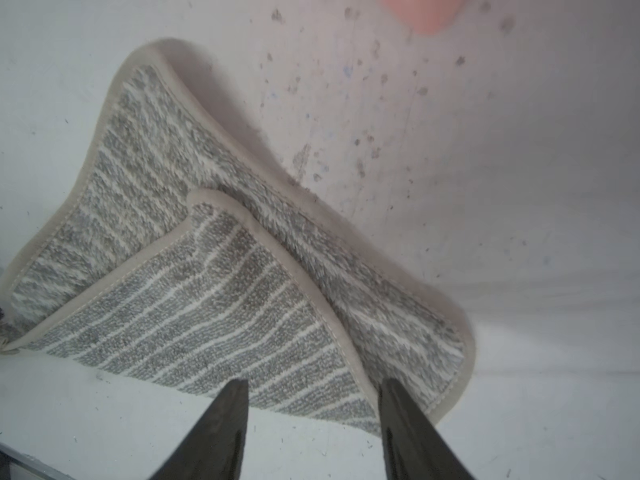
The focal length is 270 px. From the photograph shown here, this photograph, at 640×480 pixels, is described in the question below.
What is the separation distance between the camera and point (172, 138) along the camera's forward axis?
5.28 inches

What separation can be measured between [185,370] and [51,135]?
0.153 meters

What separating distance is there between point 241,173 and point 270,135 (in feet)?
0.073

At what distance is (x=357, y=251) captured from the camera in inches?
5.30

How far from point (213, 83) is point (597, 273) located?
0.190m

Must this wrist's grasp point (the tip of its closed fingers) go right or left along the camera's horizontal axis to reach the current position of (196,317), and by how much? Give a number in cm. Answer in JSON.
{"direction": "left", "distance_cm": 7.0}

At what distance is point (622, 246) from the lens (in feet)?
0.369

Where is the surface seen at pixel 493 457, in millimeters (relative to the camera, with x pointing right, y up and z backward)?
(91, -106, -142)

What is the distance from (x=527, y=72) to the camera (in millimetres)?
107

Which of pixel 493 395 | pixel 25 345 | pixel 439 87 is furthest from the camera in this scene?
pixel 25 345

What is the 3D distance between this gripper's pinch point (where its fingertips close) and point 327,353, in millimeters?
54

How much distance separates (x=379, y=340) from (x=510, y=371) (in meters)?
0.063

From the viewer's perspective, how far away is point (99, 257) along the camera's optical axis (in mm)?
158

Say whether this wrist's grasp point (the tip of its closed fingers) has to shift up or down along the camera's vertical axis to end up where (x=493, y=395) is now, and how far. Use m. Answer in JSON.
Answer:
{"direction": "down", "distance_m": 0.022}

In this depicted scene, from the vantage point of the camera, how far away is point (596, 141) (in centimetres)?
10.7

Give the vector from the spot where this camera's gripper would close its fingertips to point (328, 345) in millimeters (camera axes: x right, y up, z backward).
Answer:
(5, -3, -51)

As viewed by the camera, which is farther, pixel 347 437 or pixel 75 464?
pixel 75 464

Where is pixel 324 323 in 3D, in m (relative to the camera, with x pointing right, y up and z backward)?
(0.002, -0.042, -0.144)

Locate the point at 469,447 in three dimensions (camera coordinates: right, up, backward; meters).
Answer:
(0.079, -0.103, -0.144)

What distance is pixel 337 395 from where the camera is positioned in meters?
0.153

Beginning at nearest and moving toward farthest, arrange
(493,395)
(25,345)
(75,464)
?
(493,395) < (25,345) < (75,464)

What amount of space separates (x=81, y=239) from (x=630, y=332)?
0.282 m

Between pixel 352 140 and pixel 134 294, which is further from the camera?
pixel 134 294

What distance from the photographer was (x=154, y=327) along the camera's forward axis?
161 mm

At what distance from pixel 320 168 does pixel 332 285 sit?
56 mm

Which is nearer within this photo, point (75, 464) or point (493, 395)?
point (493, 395)

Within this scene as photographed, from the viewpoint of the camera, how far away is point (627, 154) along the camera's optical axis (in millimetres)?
106
